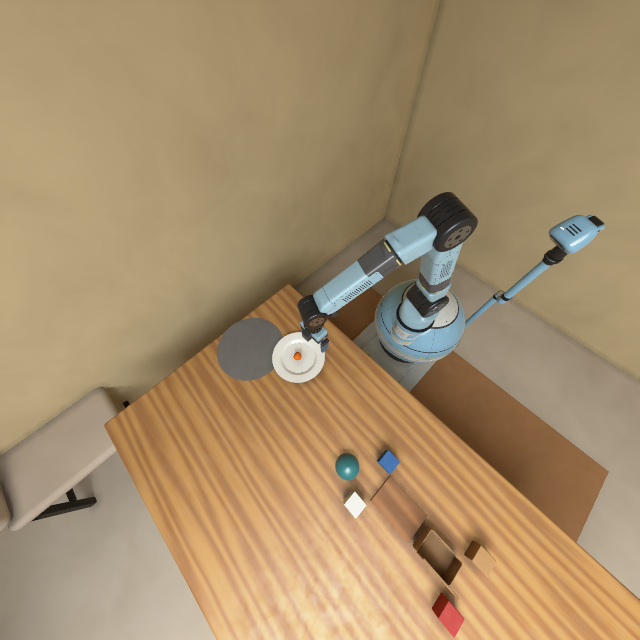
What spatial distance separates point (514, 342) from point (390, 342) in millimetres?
1319

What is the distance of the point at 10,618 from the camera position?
1397 millimetres

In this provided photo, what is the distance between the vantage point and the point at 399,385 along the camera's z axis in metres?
1.196

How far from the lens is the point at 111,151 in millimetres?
874

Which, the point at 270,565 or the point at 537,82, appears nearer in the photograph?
the point at 270,565

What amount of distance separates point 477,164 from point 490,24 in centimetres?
68.8

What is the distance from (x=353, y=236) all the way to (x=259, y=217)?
1.264 m

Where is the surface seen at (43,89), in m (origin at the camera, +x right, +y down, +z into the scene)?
(-0.757, -0.631, 0.696)

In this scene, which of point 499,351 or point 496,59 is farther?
point 499,351

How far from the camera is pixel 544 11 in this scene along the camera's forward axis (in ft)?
3.974

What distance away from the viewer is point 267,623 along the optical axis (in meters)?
0.845

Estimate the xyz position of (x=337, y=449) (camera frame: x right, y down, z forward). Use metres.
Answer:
(0.074, 0.549, 1.077)

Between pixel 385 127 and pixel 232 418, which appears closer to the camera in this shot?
pixel 232 418

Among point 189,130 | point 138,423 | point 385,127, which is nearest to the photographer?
point 189,130

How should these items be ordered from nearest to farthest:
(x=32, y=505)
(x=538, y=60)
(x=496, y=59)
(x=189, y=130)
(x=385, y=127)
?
(x=189, y=130)
(x=32, y=505)
(x=538, y=60)
(x=496, y=59)
(x=385, y=127)

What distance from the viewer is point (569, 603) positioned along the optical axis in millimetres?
857

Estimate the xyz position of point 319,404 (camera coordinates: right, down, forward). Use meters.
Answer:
(-0.002, 0.386, 1.162)

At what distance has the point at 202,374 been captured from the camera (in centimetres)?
123.3

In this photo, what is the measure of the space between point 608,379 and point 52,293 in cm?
346.3

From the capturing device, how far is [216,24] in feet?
2.803

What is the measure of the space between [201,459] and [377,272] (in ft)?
3.412

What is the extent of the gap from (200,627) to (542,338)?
300.3 cm

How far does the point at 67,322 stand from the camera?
3.732 ft
